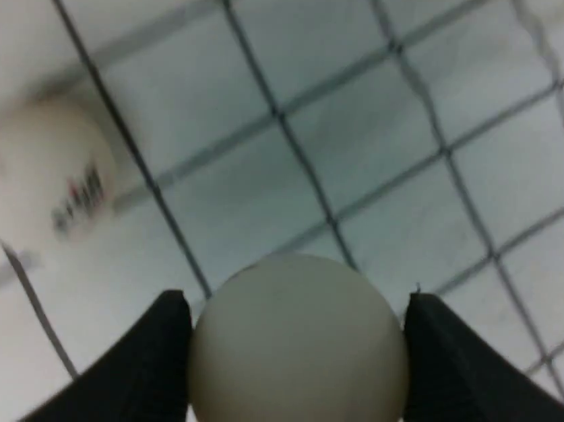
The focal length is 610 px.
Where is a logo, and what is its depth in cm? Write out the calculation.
Pixel: (77, 208)
Edge pixels: (53, 220), (101, 182)
Apparent span = √((101 - 53)² + (220 - 182)²) = 61 px
Physical span ≈ 1.8 cm
Depth = focal length × physical span / apparent span = 610 × 1.8 / 61 = 18.0 cm
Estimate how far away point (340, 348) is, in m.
0.103
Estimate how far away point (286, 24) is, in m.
0.211
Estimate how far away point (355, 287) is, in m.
0.115
